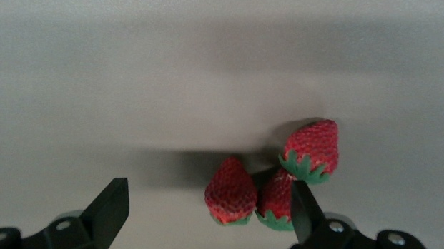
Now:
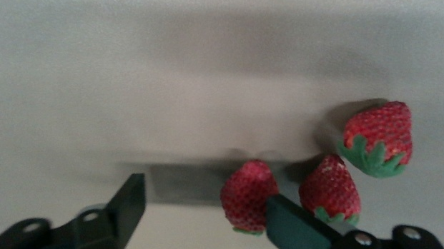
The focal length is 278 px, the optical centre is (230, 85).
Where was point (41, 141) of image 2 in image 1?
[39, 159]
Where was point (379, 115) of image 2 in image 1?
[308, 132]
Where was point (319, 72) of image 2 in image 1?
[260, 96]
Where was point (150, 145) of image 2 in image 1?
[126, 160]
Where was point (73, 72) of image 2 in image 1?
[60, 103]
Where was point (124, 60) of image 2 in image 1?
[100, 92]
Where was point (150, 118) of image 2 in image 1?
[124, 138]
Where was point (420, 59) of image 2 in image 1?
[344, 83]
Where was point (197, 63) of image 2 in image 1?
[159, 93]
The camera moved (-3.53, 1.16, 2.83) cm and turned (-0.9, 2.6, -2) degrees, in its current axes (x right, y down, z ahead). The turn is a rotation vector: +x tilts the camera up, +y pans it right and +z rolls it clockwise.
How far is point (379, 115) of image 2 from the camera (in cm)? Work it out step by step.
In image 1: (308, 132)
Lens distortion: small
Without the rotation = (308, 132) rotated by (0.9, -2.6, 2) degrees = (293, 129)
Disparity in x = 293 − 379 = -86 px
Pixels from centre = 293 − 230 = 63 px
Depth = (focal length × move right − pixels from centre × move ahead) ÷ disparity = (278 × (-3.53) − 63 × 2.83) ÷ (-86) = (-981.34 − 178.29) ÷ (-86) = -1159.63 ÷ (-86) = 13.5 cm
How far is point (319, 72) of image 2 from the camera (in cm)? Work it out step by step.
In image 1: (260, 96)
Lens distortion: small
Without the rotation = (260, 96) rotated by (0.9, -2.6, 2) degrees = (247, 92)
Disparity in x = 247 − 319 = -72 px
Pixels from centre = 247 − 230 = 17 px
Depth = (focal length × move right − pixels from centre × move ahead) ÷ disparity = (278 × (-3.53) − 17 × 2.83) ÷ (-72) = (-981.34 − 48.11) ÷ (-72) = -1029.45 ÷ (-72) = 14.3 cm
